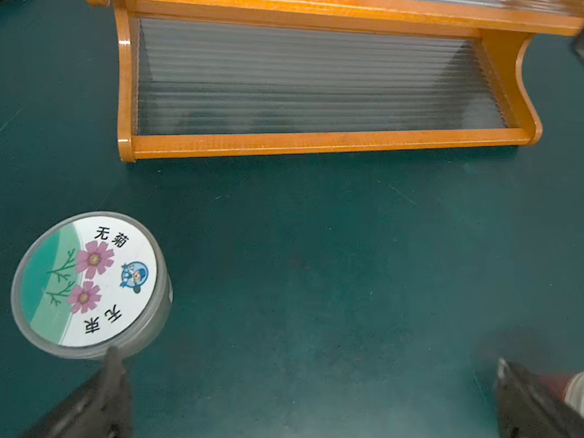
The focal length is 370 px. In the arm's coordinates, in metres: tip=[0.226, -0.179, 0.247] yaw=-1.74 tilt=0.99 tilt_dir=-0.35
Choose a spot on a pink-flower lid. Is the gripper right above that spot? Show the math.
Pink-flower lid: at (91, 283)
Where the gripper would land: (237, 387)
Offset right in the picture: about -0.100 m
Offset up in the picture: about 0.052 m
Picture right, in the arm's axes = (cos(yaw), sin(yaw)) = (cos(-1.74), sin(-1.74)) = (-0.168, -0.986)
Picture up, in the arm's axes = (-sin(yaw), cos(yaw)) = (0.986, -0.168)
Move = offset right * picture right + offset up * picture up = -0.100 * (-0.168, -0.986) + 0.052 * (0.986, -0.168) = (0.068, 0.090) m
New position = tip + move = (0.226, -0.179) + (0.068, 0.090) = (0.294, -0.089) m
Distance to move = sqrt(0.068^2 + 0.090^2) = 0.113 m
Lined up (within 0.02 m)? 0.113 >= 0.02, so no
